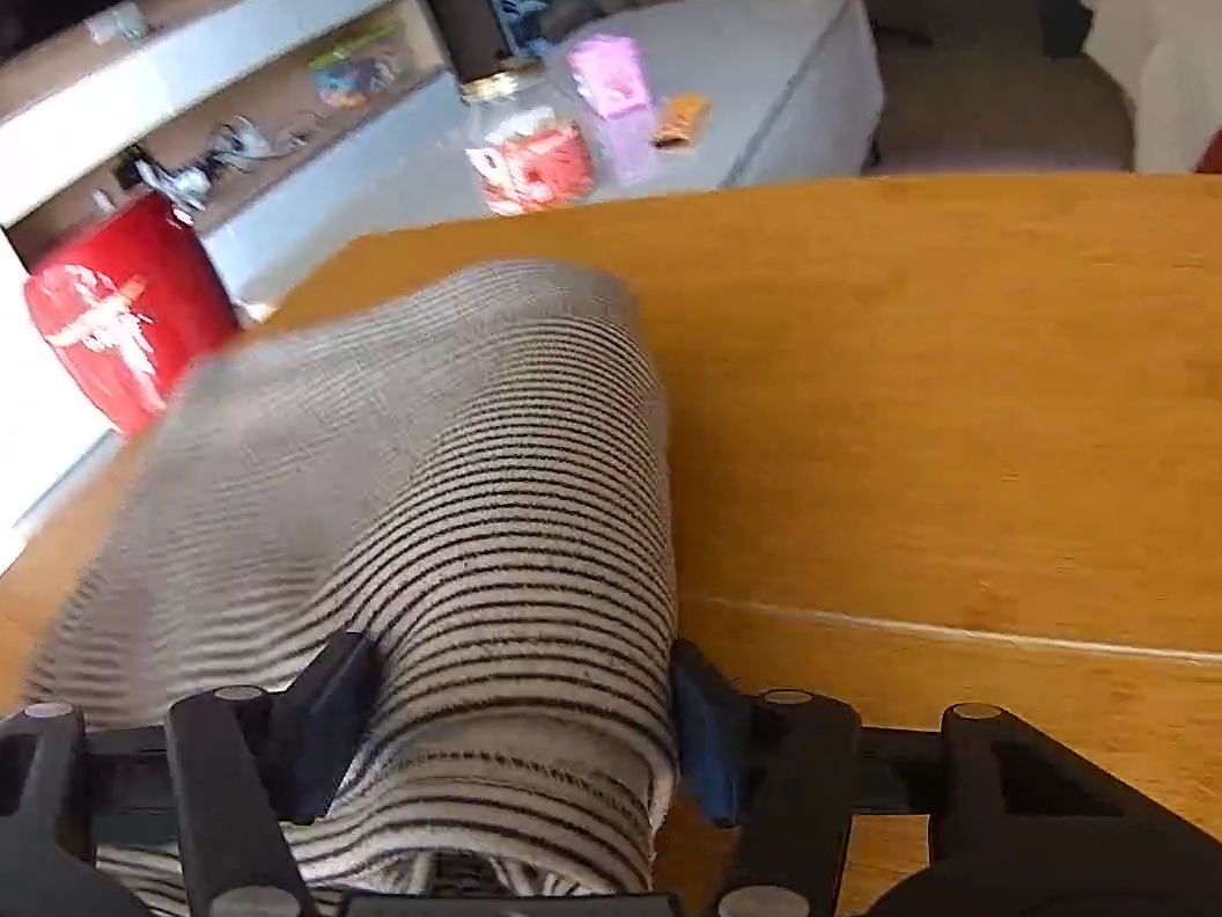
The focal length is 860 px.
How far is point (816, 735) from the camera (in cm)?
8.7
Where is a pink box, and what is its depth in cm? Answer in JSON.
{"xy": [605, 66], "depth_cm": 97.3}
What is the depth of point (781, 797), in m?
0.075
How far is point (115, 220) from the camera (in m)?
0.971
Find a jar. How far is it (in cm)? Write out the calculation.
Location: (522, 133)
Opposite edges: (468, 154), (580, 124)
Size in pixels = sqrt((580 - 468)^2 + (154 - 124)^2) = 116 px
Real size: about 11.2 cm
Distance from the camera = focal length * real size / size in pixels = 860 * 11.2 / 116 = 83.0 cm
